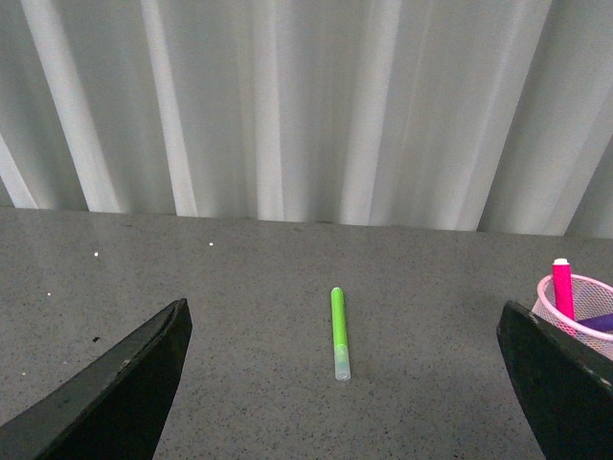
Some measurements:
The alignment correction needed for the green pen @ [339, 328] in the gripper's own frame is 3 centimetres right and 25 centimetres down.
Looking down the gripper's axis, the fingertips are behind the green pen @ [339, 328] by 26 centimetres.
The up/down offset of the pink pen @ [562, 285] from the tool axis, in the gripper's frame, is 15 centimetres down.
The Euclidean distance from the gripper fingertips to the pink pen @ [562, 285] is 36 centimetres.
